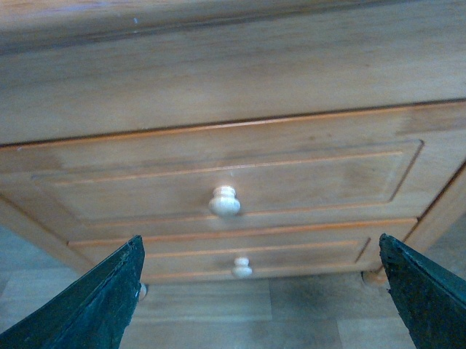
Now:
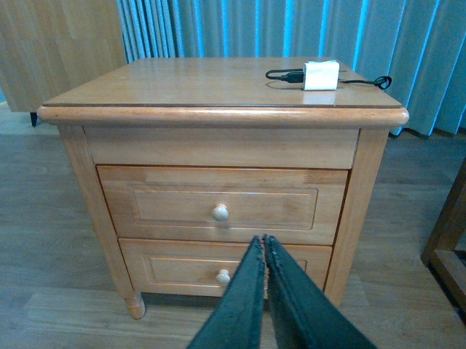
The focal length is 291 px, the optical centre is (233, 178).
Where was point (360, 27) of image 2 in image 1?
out of view
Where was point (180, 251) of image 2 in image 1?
[169, 247]
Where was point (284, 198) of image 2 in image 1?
[348, 163]
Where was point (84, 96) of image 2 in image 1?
out of view
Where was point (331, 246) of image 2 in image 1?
[418, 218]
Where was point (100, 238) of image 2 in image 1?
[40, 246]
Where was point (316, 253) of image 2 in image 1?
[388, 228]
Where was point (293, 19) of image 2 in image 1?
out of view
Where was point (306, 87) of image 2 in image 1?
out of view
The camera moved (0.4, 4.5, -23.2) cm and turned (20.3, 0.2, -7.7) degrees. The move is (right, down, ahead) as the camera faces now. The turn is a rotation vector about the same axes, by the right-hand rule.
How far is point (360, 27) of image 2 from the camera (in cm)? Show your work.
Same point in image 1: out of view, so can't triangulate
Depth by eye: about 132.8 cm
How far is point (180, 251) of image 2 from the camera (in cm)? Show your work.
Same point in image 1: (169, 247)
Lens distortion: small
With the camera's turn undone = (169, 247) rotated by (-20.3, -0.2, 7.7) degrees = (140, 360)
Disparity in y = 360 - 251 = 109 px
Pixels from centre = 360 - 178 = 182 px
Depth = (focal length * move down - pixels from centre * move ahead) / disparity = (291 * 4.5 - 182 * (-23.2)) / 109 = (1309.5 - (-4222.4)) / 109 = 5531.9 / 109 = 50.8 cm
